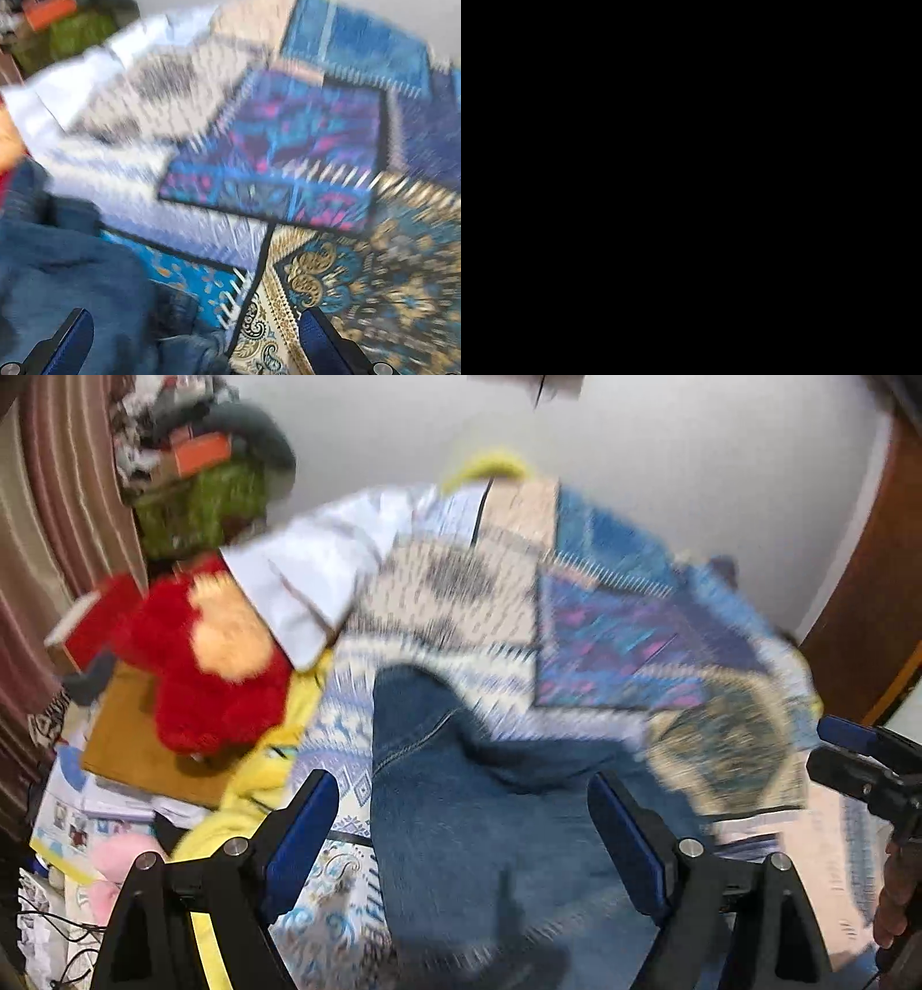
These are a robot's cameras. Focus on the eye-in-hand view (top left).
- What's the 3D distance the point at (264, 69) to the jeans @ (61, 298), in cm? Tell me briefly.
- Close to 38.1 cm.
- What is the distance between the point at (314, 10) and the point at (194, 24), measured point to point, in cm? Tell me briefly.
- Approximately 21.8 cm.
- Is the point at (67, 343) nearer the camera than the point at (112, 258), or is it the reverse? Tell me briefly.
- The point at (67, 343) is the nearer one.
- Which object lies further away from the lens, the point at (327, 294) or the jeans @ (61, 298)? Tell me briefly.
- That's the point at (327, 294).
